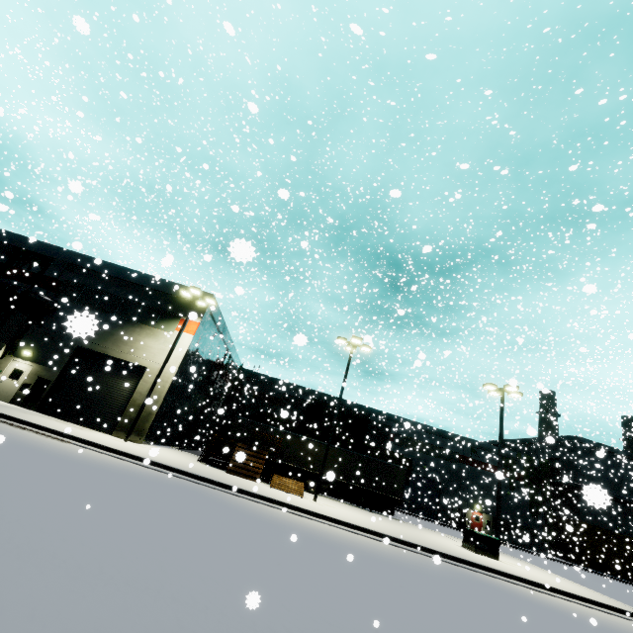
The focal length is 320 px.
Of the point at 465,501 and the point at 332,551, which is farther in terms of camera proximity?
the point at 465,501

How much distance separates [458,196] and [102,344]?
78.2ft

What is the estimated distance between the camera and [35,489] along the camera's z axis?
648 cm

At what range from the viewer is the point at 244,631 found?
3799 millimetres

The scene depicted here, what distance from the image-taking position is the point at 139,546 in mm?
5277

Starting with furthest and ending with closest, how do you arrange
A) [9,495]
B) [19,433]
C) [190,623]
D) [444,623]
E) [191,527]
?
[19,433] → [191,527] → [444,623] → [9,495] → [190,623]

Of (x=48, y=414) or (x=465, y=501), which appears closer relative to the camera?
(x=48, y=414)

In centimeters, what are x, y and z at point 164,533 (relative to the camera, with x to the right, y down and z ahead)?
(-299, 428, 624)

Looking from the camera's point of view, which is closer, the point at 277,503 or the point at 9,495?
the point at 9,495

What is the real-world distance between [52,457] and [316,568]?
870 cm

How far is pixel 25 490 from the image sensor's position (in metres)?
6.24

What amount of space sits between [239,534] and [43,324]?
2253 cm

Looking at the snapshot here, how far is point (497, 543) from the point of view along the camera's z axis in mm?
17422

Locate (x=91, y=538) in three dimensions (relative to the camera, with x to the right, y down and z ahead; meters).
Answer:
(-3.56, 3.51, 5.01)

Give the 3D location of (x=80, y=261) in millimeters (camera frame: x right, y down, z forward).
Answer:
(-17690, -4116, 23734)

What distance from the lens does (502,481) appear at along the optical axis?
4200cm

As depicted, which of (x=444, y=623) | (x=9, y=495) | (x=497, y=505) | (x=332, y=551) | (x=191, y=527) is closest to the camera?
(x=9, y=495)

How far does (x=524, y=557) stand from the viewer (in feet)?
95.3

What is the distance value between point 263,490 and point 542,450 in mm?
54062

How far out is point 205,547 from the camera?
620 centimetres

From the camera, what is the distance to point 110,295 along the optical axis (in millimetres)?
23344

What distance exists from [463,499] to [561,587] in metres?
29.2

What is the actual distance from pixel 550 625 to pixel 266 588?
8.65m
